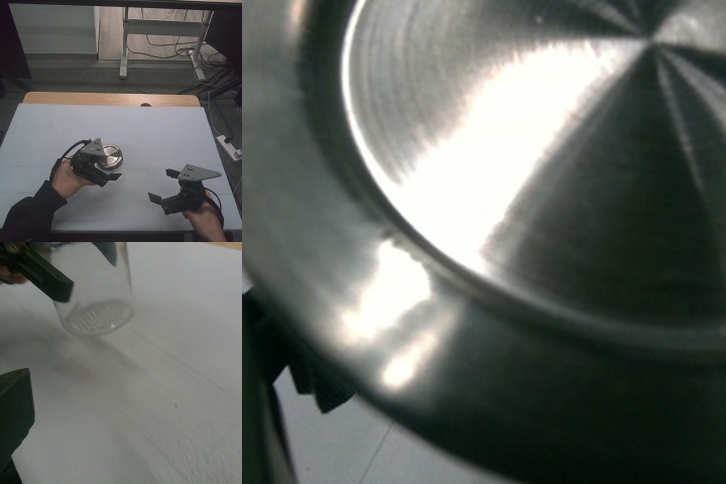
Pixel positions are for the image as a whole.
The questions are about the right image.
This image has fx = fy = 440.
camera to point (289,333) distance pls 8.2 cm
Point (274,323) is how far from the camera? 8.2 cm
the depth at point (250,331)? 7.0 cm
